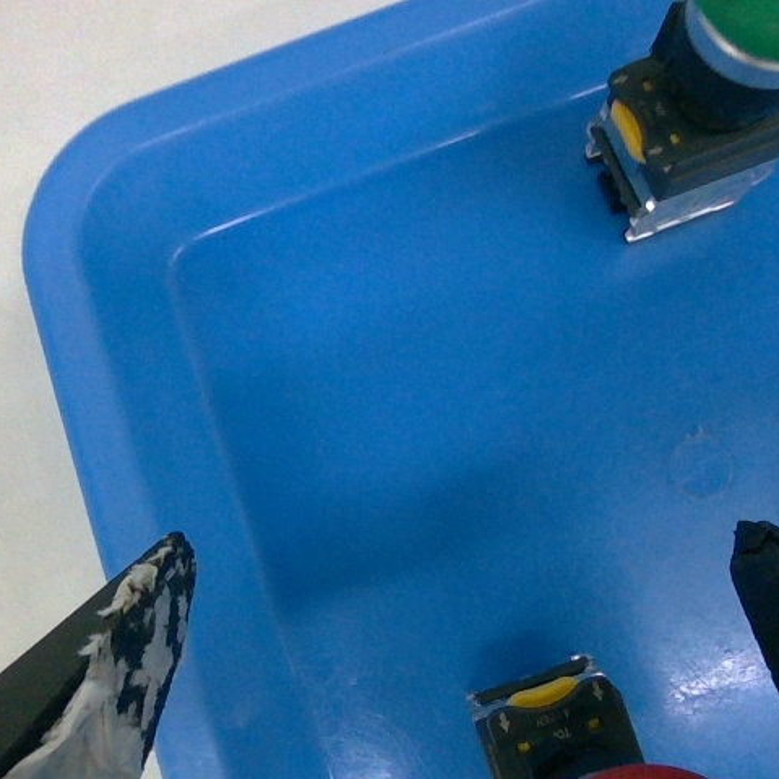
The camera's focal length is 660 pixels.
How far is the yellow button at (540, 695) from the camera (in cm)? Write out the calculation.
Physical size ≈ 1.4 cm
Endpoints: (511, 705), (577, 683)
Apparent size = sqrt((577 - 511)^2 + (705 - 683)^2) = 70 px
Depth = focal length * physical size / apparent size = 660 * 1.4 / 70 = 13.2 cm
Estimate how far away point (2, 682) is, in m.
0.07
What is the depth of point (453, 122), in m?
0.18
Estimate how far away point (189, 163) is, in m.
0.17
